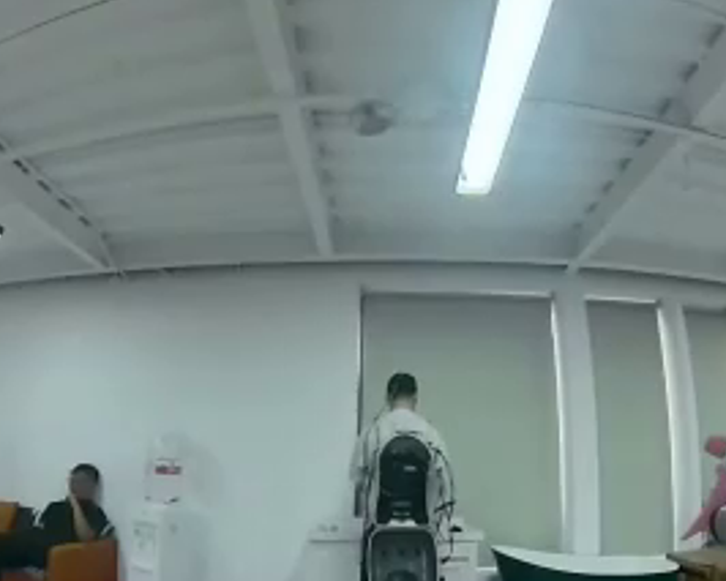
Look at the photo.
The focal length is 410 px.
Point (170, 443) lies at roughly 8.0 ft from the camera.
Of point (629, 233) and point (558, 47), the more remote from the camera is point (629, 233).
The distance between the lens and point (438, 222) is 9.7 ft.
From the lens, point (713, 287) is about 10.1 ft away.
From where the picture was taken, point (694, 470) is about 8.1 ft away.
